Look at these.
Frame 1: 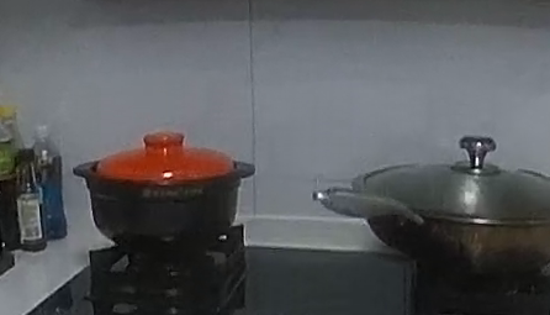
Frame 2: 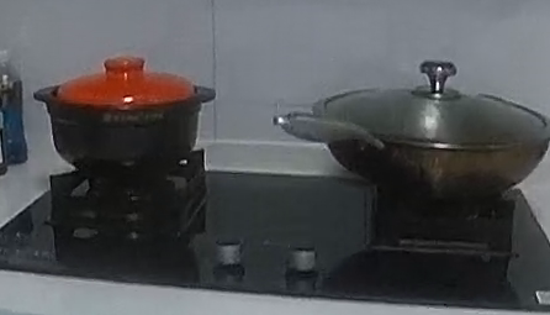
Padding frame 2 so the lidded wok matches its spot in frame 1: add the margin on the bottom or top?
top
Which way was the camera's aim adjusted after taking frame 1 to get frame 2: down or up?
down
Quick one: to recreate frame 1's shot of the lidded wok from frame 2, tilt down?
no
